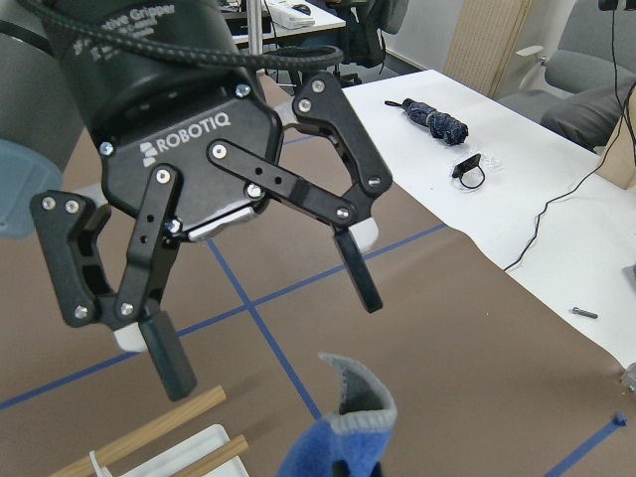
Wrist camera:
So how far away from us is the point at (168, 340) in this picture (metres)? 0.194 metres or so.
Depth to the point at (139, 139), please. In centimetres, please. I'd estimate 19.9 centimetres.
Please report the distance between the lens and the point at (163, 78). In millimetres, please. The camera is 185 millimetres from the point at (163, 78).
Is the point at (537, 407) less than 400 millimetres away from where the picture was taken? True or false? false
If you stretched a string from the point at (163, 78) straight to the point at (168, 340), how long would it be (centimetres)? Straight line: 10.8 centimetres.
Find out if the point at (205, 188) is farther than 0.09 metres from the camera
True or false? true
